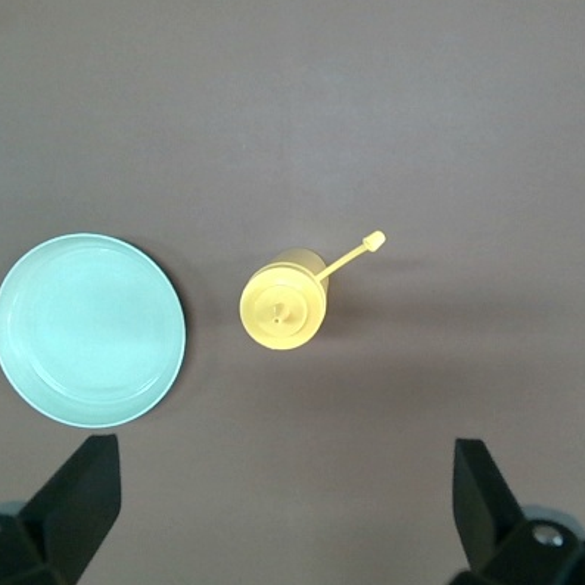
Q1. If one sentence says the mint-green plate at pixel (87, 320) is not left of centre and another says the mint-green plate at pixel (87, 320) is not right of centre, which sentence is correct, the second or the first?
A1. the second

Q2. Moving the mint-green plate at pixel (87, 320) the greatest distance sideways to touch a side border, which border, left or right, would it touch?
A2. right

